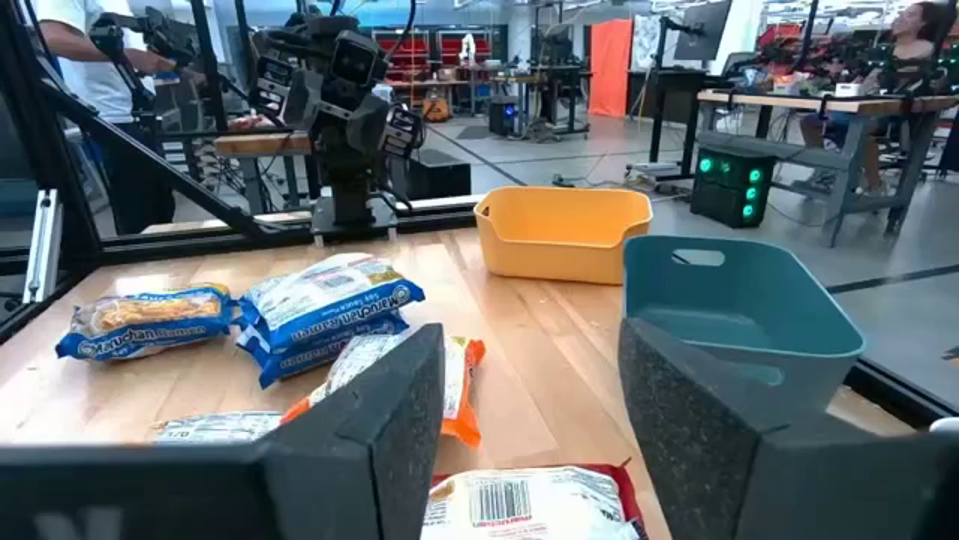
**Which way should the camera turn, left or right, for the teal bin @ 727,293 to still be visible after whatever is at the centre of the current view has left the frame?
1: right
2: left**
1

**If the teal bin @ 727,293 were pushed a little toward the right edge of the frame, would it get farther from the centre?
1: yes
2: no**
1

